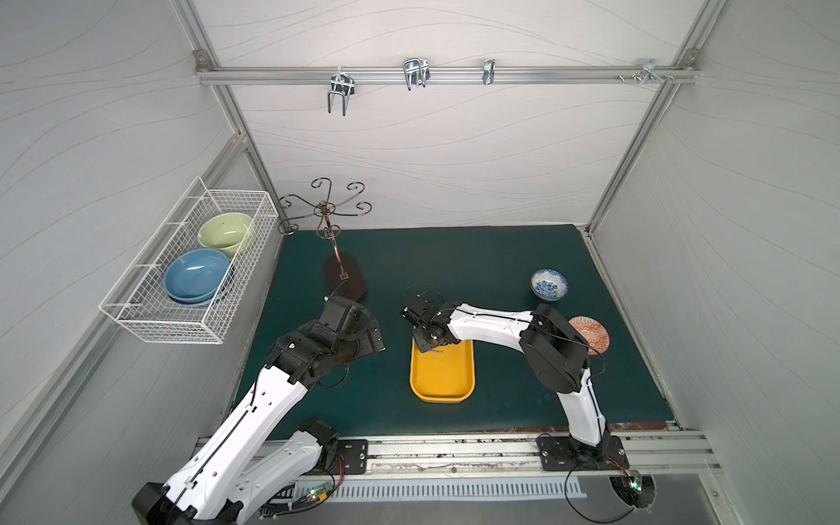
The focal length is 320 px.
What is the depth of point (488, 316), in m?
0.617
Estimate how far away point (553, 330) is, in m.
0.568
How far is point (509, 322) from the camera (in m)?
0.573
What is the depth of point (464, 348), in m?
0.924
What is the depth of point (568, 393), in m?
0.523
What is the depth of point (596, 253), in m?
1.225
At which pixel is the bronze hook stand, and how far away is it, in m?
(345, 277), 1.072 m
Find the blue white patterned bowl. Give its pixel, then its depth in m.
(550, 285), 1.058 m
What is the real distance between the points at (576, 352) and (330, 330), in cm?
41.8
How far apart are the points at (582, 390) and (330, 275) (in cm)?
80.8
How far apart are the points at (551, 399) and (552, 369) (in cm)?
40.4
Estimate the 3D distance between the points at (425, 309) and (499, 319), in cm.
20.7
